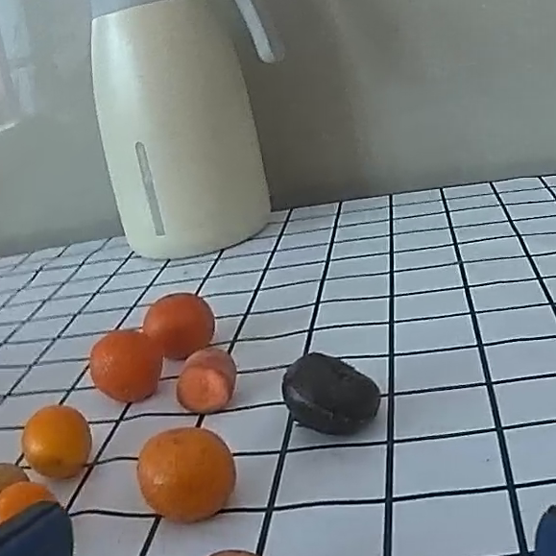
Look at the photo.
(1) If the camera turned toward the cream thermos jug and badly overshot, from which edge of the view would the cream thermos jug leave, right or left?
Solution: Right.
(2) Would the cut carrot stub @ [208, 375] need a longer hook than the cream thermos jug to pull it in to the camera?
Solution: No.
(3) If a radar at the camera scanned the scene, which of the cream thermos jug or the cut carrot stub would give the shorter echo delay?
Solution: The cut carrot stub.
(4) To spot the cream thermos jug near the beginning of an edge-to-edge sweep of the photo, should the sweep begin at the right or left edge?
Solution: Left.
